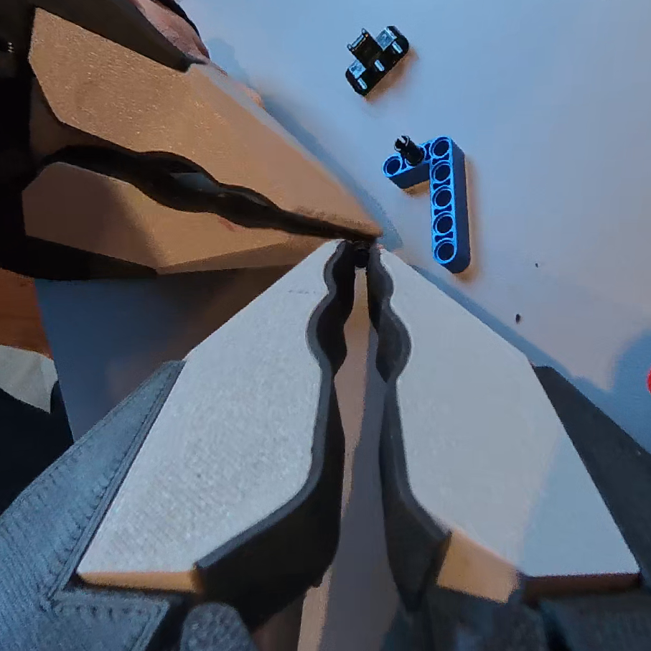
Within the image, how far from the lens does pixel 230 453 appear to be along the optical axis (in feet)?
0.26

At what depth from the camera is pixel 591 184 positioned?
137 mm

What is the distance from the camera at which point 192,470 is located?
0.08 metres

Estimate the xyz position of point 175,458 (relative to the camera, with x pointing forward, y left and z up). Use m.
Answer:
(0.080, 0.020, -0.018)

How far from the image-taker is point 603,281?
0.13 m

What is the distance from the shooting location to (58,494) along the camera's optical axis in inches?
2.99

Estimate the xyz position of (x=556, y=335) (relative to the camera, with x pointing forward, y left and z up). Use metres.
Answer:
(0.134, -0.056, -0.002)

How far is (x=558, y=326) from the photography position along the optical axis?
134mm

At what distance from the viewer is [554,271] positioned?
13.8 centimetres

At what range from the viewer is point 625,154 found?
0.437 feet

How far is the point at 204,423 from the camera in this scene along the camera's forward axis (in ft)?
0.28
